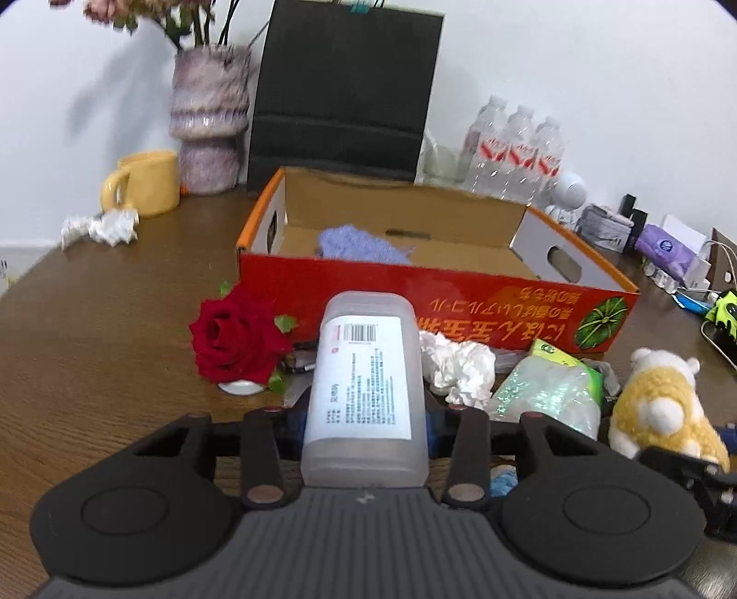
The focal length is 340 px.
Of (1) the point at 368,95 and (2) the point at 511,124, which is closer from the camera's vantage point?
(1) the point at 368,95

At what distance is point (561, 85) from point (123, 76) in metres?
0.870

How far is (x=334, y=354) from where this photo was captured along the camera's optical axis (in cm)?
11.9

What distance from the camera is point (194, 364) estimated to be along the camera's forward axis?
202 millimetres

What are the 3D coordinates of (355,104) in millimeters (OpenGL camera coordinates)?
(-16, 295, -435)

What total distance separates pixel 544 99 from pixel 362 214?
0.483 metres

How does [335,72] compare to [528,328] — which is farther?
[335,72]

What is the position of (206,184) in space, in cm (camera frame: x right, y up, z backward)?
(-25.4, 19.8, -48.0)

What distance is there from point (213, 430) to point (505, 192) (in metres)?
0.653

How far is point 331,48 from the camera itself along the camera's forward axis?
0.387 metres

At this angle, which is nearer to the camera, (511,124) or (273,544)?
(273,544)

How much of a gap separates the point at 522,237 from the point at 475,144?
0.223 metres

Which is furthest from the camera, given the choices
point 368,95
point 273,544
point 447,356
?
point 368,95

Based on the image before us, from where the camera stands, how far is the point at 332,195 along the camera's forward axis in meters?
0.391

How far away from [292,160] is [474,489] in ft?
1.645

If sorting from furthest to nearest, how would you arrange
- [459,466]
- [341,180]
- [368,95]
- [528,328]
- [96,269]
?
[368,95]
[341,180]
[96,269]
[528,328]
[459,466]

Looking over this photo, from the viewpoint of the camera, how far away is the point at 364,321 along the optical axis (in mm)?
132

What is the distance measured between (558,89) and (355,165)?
0.464 metres

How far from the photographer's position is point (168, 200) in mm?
410

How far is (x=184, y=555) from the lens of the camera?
38mm

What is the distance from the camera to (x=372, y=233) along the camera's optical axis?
42.4 centimetres

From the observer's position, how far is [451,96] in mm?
528

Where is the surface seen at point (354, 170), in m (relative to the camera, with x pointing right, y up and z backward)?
(-0.018, 0.208, -0.490)
